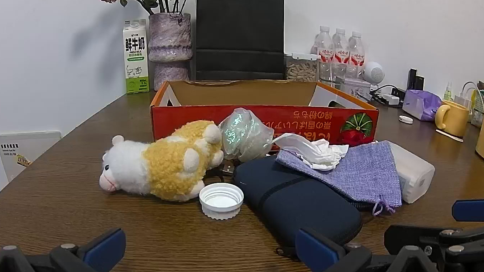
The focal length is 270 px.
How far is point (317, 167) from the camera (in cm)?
26.8
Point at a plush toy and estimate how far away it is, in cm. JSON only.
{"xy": [163, 162], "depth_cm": 23.9}
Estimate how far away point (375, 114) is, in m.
0.34
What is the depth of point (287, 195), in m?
0.22
